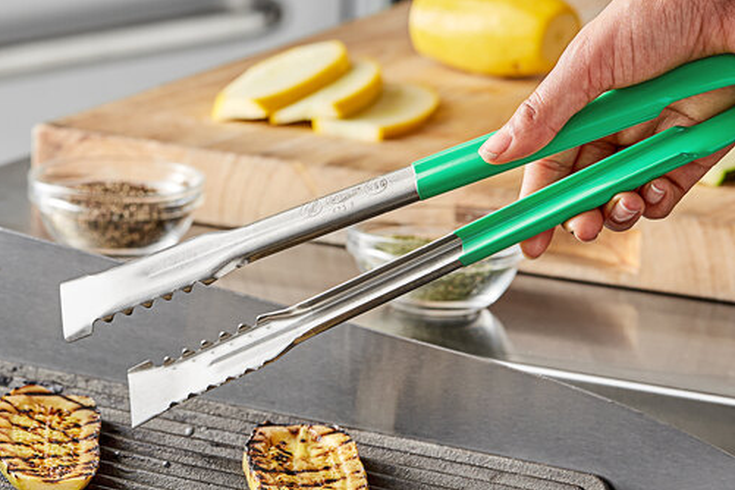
Which lies at a shorter distance from the camera: the green tong handle seen at column 589, row 122 or the small glass bowl seen at column 115, row 203?
the green tong handle
What does the small glass bowl seen at column 115, row 203 measure lengthwise?
84 mm
Estimate the distance between the camera and the stainless steel tongs seen at column 395, row 195.
975 mm
